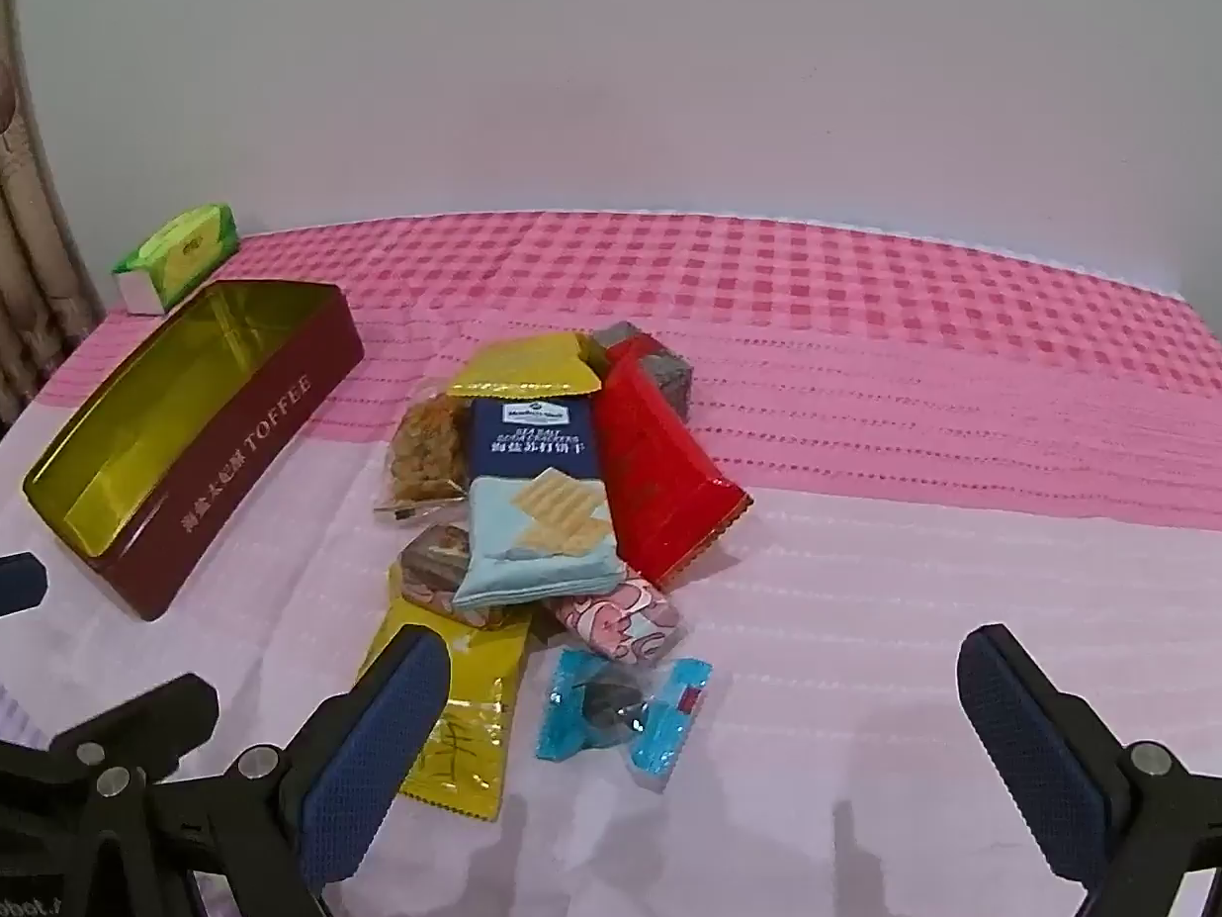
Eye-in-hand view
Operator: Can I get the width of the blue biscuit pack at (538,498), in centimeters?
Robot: My estimate is 5.2 cm.
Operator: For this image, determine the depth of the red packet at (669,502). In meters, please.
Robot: Somewhere near 0.239 m.
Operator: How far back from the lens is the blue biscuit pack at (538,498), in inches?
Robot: 8.8 in.
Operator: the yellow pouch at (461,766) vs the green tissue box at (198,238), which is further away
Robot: I'd go with the green tissue box.
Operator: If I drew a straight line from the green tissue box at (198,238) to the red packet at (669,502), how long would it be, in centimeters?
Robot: ~61.0 cm
